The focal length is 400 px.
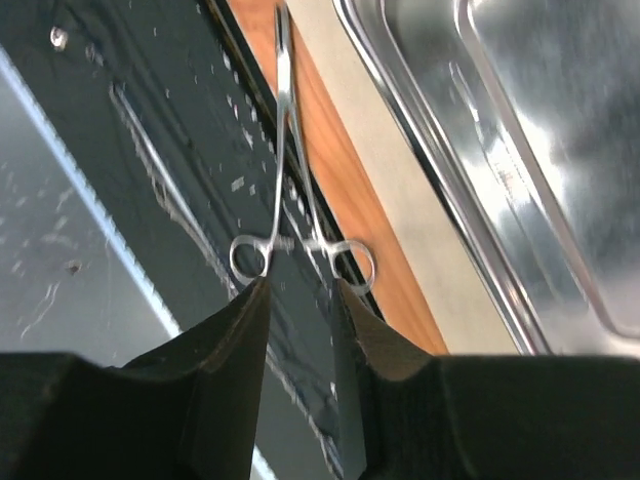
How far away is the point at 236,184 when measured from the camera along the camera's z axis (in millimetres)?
211

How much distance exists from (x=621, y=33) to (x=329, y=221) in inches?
5.37

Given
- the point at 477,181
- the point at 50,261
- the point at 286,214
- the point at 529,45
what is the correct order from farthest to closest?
1. the point at 50,261
2. the point at 286,214
3. the point at 477,181
4. the point at 529,45

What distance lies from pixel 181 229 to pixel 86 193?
6.6 cm

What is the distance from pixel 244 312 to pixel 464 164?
118 millimetres

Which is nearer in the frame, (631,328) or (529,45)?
(529,45)

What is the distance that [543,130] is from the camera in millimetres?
160

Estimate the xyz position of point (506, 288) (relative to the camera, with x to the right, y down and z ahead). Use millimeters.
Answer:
(87, 23, 186)

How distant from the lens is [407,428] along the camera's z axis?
42 millimetres

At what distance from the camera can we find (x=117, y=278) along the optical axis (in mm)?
257

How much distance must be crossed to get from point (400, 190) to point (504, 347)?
0.310ft

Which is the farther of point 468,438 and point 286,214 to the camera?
point 286,214

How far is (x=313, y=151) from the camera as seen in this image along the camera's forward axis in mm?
193

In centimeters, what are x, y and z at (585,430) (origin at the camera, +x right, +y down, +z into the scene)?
(2.0, 1.4, 3.0)

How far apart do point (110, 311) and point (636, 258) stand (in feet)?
0.978

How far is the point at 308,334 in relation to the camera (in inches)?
9.18

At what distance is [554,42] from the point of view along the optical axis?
14.8 cm

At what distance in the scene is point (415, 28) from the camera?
0.159m

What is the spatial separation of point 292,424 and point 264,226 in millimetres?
136

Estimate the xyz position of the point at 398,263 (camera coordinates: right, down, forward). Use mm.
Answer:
(39, 11, 200)

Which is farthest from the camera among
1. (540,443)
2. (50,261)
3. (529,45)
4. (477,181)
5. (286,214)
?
(50,261)

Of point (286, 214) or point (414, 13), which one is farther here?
point (286, 214)

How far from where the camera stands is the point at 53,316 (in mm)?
289
